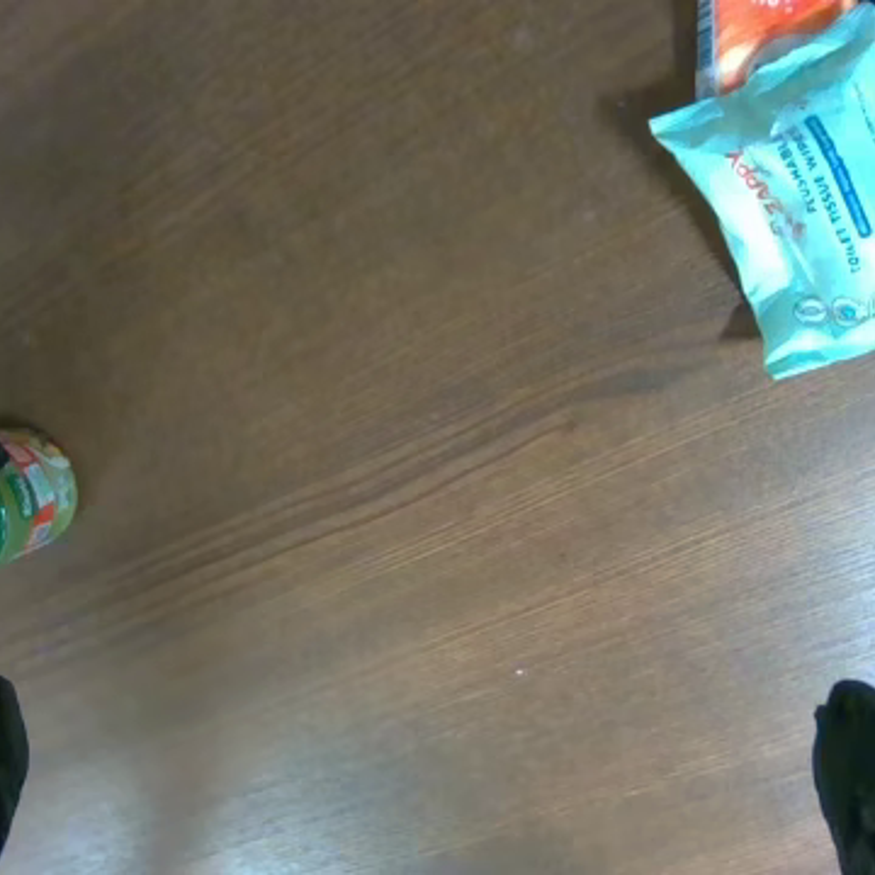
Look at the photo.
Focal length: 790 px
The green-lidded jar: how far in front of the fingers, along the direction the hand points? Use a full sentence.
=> Moving straight along its axis, the tool tip reaches the level of the green-lidded jar after 24.4 centimeters.
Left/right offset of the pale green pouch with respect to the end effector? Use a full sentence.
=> The arm's lateral step to align the jaws with the pale green pouch is 13.4 centimeters right.
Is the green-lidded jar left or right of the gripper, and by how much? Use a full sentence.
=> Lining my fingers up with the green-lidded jar takes a sideways move of 18.8 centimeters left.
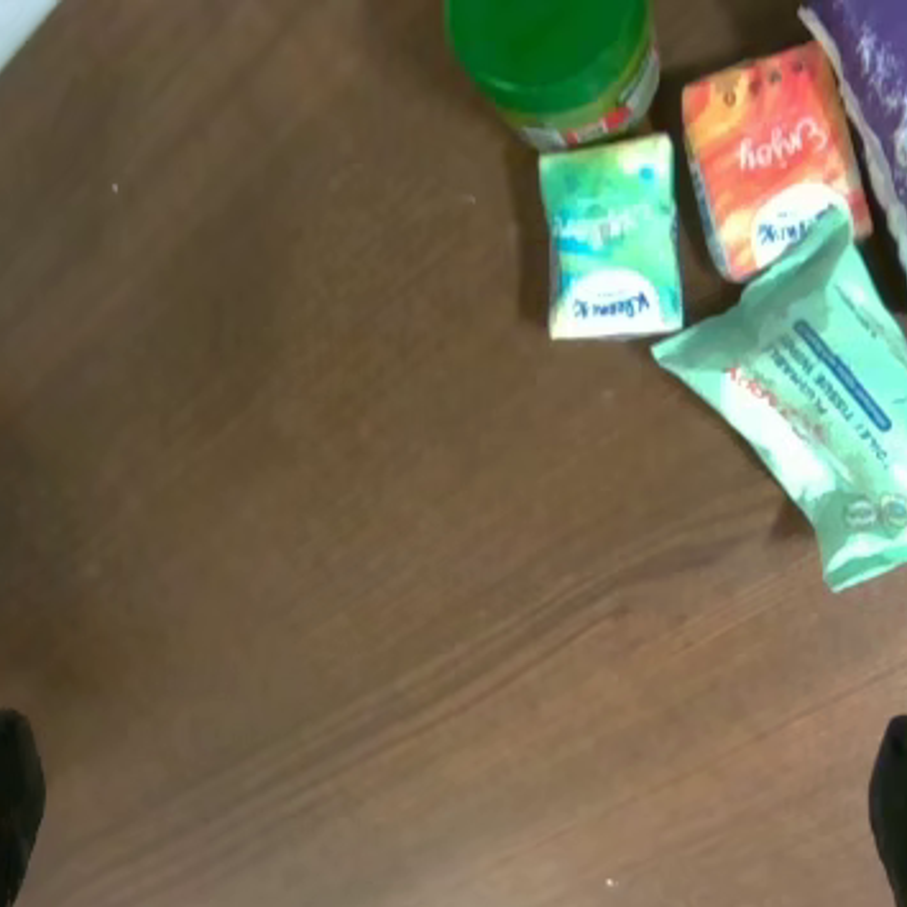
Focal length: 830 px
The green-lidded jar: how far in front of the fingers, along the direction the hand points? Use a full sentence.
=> Moving straight along its axis, the tool tip reaches the level of the green-lidded jar after 22.8 centimeters.
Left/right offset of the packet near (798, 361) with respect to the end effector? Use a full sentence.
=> The arm's lateral step to align the jaws with the packet near (798, 361) is 12.4 centimeters right.
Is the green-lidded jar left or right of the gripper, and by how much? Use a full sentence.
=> Lining my fingers up with the green-lidded jar takes a sideways move of 3.6 centimeters right.
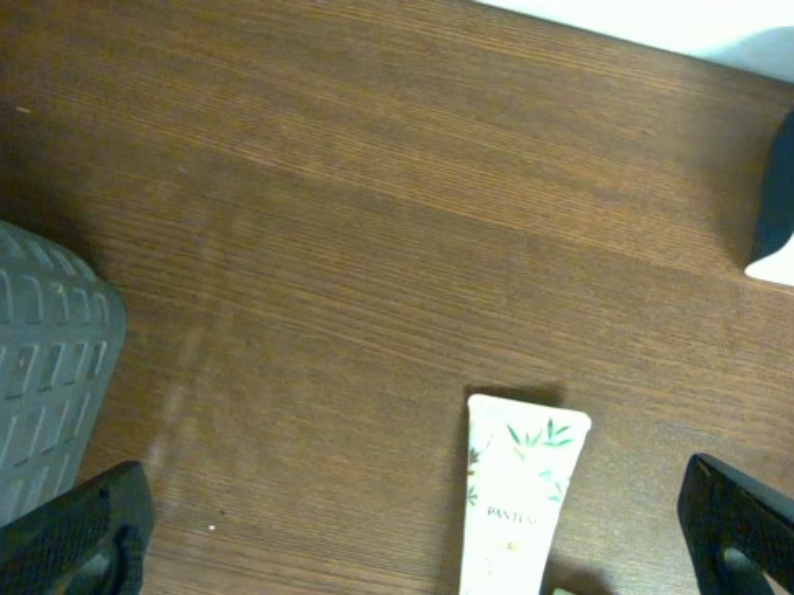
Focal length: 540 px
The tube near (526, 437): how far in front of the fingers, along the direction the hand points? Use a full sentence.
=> Moving straight along its axis, the tool tip reaches the level of the tube after 19.1 centimeters.
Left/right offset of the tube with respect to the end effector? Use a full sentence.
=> The arm's lateral step to align the jaws with the tube is 6.6 centimeters right.
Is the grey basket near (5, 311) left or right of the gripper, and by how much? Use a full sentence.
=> Lining my fingers up with the grey basket takes a sideways move of 16.7 centimeters left.
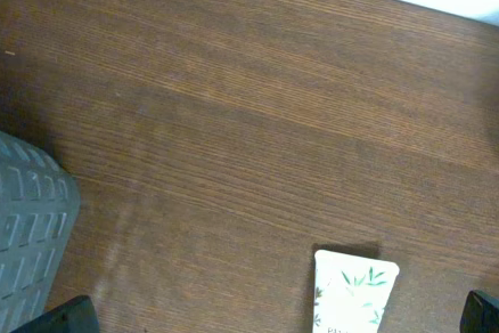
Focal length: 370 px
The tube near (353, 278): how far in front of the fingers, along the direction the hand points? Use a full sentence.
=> Moving straight along its axis, the tool tip reaches the level of the tube after 19.2 centimeters.
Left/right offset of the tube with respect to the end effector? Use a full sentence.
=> The arm's lateral step to align the jaws with the tube is 6.5 centimeters right.
